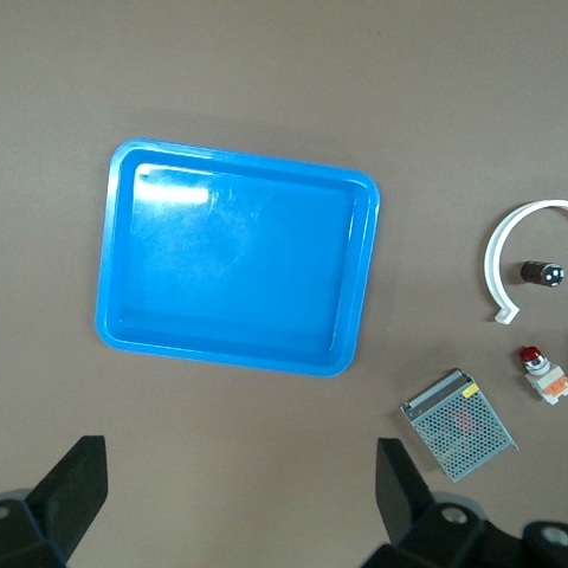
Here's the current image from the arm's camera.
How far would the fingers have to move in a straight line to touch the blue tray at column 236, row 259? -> 0.449 m
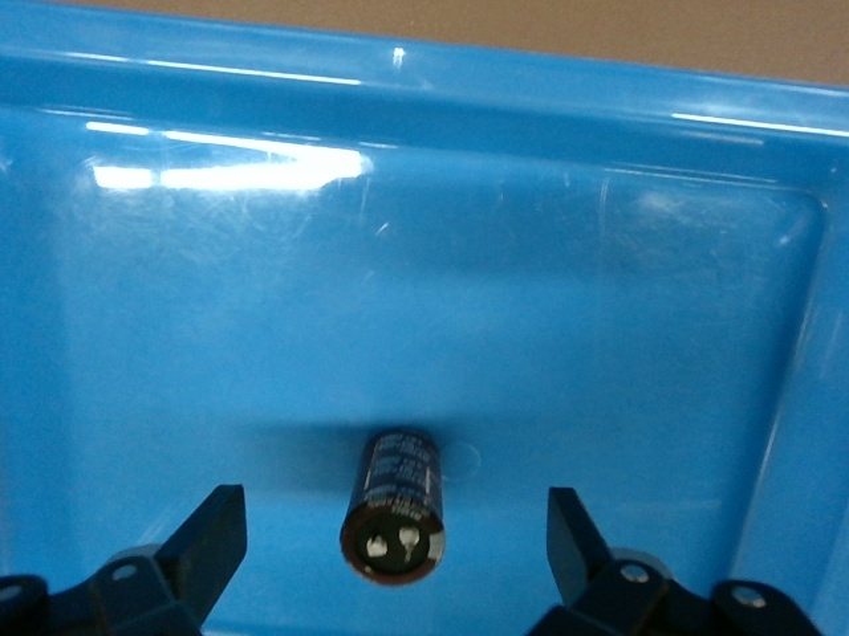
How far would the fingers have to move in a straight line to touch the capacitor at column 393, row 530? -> 0.021 m
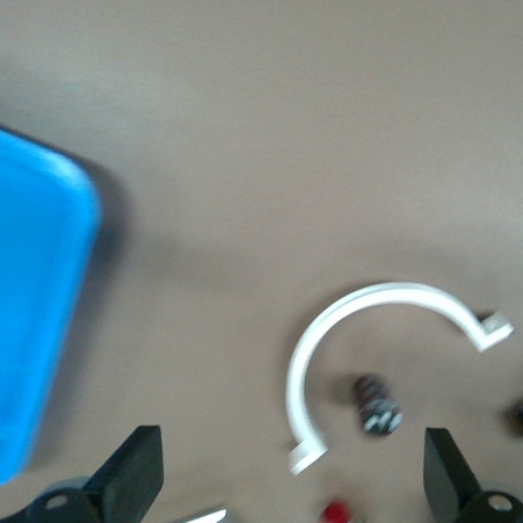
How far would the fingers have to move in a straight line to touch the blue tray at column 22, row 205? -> 0.283 m
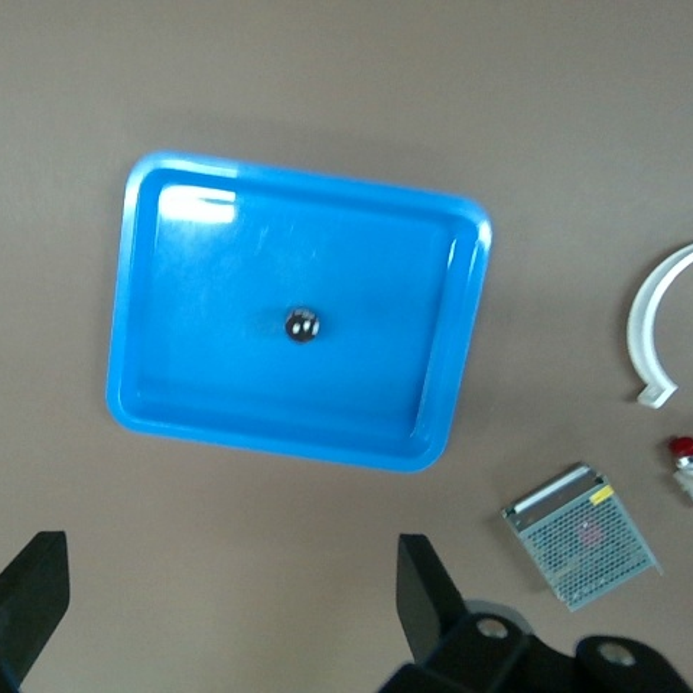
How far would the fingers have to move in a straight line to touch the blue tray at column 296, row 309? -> 0.397 m
